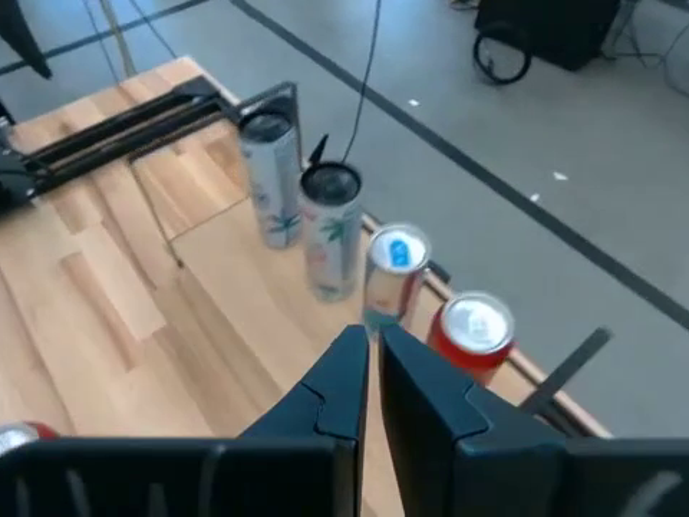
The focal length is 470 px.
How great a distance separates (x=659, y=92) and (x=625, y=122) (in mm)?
319

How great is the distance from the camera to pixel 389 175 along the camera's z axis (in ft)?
6.146

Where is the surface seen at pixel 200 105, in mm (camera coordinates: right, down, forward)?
(-239, -252, 766)

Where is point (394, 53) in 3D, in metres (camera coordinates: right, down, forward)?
(0.252, -1.050, 2.409)

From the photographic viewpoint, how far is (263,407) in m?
0.494

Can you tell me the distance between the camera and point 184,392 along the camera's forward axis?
1.645 ft

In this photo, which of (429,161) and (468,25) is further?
(468,25)

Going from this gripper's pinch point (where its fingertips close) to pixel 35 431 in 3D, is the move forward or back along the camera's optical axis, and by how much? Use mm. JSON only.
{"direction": "forward", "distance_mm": 248}

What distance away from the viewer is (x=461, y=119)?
2090 millimetres

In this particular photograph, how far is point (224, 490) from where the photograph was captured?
0.036 meters

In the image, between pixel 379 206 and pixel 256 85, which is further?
pixel 256 85

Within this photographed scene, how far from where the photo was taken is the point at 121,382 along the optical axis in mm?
506

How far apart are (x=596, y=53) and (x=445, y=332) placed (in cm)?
254.3

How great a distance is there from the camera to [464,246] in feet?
5.462

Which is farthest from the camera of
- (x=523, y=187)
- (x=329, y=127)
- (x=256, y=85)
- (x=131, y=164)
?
(x=256, y=85)

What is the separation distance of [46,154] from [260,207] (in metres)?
0.419

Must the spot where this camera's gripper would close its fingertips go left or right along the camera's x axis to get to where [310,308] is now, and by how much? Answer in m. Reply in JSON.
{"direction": "left", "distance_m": 0.045}

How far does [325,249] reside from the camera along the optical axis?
1.437 ft

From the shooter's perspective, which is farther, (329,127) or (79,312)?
(329,127)

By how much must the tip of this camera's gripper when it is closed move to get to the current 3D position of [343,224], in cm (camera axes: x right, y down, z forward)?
(-0.9, -4.9, 30.5)

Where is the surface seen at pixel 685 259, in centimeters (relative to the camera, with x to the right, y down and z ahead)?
(118.7, 0.3, 165.0)

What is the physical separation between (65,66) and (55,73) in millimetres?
77

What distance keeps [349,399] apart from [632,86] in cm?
269.2

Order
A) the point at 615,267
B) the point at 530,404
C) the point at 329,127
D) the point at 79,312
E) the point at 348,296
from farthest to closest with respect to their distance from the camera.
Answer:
1. the point at 329,127
2. the point at 615,267
3. the point at 79,312
4. the point at 348,296
5. the point at 530,404

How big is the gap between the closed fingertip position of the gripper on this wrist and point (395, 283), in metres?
0.291

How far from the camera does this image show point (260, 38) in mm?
2500

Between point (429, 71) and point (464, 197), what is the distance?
85.6 centimetres
